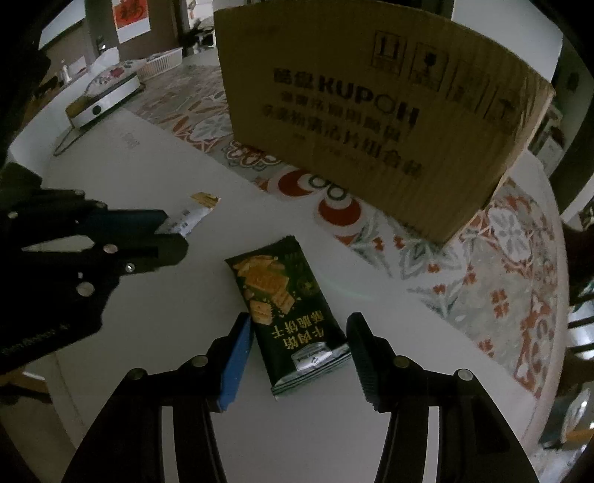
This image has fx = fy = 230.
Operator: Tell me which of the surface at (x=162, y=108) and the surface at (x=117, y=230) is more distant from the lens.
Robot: surface at (x=162, y=108)
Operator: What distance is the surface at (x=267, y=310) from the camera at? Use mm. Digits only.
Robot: 117
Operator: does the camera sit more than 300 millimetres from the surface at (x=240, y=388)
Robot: nope
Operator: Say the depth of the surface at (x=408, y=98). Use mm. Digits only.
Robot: 89
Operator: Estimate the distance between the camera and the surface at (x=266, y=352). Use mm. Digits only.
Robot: 106
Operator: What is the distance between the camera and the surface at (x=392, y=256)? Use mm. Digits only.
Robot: 154
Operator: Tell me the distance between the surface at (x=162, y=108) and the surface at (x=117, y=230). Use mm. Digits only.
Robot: 369
